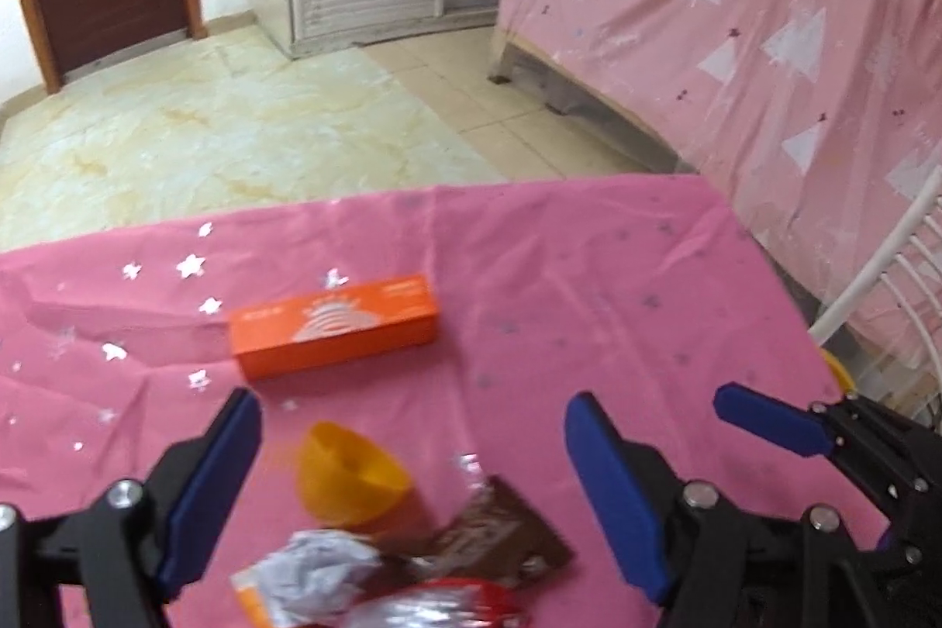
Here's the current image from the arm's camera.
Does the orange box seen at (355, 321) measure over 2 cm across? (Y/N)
Y

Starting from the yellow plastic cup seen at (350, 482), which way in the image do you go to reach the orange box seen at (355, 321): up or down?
up

